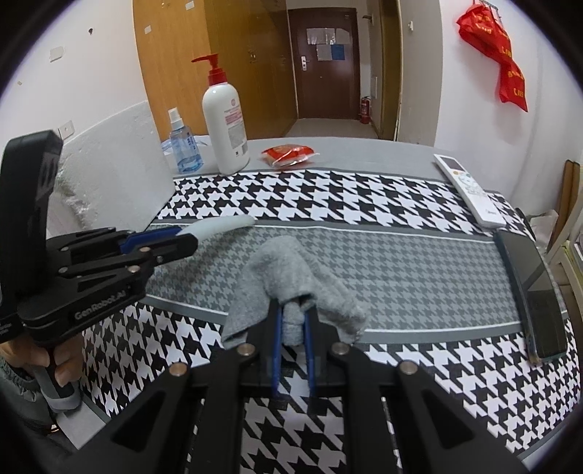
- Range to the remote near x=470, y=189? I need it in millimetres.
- About 224 millimetres
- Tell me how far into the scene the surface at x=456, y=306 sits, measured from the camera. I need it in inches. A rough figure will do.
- About 6 inches
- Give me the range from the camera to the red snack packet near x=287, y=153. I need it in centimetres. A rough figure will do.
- About 31 centimetres
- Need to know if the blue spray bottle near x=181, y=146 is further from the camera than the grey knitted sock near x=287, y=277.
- Yes
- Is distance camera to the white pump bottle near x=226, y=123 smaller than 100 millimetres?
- No
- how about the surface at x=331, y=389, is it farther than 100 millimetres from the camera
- No
